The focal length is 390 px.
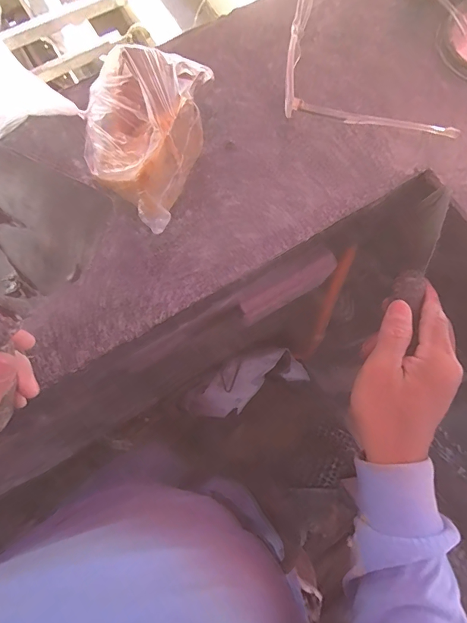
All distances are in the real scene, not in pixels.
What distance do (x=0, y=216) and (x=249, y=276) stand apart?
0.592 ft

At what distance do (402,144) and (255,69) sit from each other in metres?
0.14

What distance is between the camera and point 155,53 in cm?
26.7

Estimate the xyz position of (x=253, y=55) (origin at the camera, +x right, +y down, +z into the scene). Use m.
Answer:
(0.018, -0.230, 0.337)

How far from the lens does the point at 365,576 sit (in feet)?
0.93

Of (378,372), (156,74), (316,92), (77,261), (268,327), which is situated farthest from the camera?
(268,327)

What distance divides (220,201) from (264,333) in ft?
3.19

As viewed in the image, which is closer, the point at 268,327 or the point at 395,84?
the point at 395,84

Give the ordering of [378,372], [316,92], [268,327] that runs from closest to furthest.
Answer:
[378,372] < [316,92] < [268,327]

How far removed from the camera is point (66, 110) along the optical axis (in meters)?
0.29

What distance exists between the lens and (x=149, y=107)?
0.810 ft

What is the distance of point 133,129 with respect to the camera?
0.26 meters

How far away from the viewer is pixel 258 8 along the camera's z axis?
350 millimetres

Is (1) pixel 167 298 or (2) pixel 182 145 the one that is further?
(1) pixel 167 298

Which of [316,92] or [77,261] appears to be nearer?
[77,261]

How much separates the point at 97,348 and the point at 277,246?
0.16m

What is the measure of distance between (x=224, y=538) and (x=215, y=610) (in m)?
0.07

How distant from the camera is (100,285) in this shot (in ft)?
0.97

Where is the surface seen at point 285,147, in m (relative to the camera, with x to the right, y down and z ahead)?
(0.044, -0.139, 0.320)

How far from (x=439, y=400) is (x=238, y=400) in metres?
0.97

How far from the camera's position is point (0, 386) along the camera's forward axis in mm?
215

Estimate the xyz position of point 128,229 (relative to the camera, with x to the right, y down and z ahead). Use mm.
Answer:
(-82, -65, 304)

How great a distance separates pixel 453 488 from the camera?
821mm
